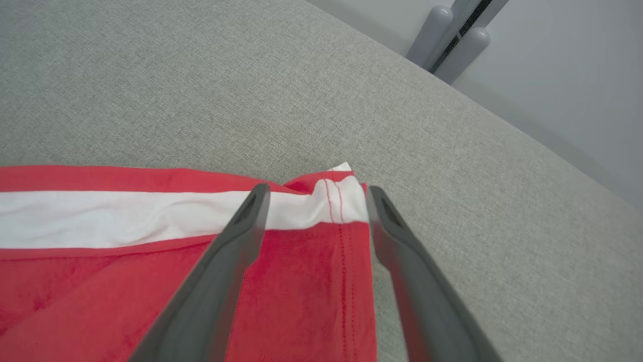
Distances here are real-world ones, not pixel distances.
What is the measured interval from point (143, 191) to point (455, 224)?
207mm

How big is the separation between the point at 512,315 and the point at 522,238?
0.055 meters

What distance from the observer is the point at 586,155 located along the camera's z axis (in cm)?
43.0

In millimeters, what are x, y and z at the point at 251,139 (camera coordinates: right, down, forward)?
(-50, -28, 177)

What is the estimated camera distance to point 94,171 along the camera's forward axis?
5.63 inches

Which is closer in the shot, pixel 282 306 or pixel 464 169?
pixel 282 306

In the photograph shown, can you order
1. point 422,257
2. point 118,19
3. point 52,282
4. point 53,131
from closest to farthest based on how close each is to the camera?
point 422,257
point 52,282
point 53,131
point 118,19

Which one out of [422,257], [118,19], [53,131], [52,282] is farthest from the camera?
[118,19]

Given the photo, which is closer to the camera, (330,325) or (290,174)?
(330,325)

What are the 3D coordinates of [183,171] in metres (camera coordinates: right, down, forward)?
(-0.087, -0.004, 0.155)

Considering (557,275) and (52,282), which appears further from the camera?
(557,275)

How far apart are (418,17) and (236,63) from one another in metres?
0.380

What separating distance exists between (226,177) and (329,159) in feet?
0.236

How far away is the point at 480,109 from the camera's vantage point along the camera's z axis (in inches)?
8.58

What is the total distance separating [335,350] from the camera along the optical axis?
0.449ft

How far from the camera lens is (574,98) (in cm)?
37.1

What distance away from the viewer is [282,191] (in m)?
0.157

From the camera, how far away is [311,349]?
0.137m

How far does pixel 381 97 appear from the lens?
0.203m

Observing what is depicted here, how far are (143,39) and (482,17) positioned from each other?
17.84 inches

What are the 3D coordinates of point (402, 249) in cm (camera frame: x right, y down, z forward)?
(2.5, 2.2, 7.5)

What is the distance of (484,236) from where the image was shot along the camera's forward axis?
173mm

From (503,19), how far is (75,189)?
1.731ft
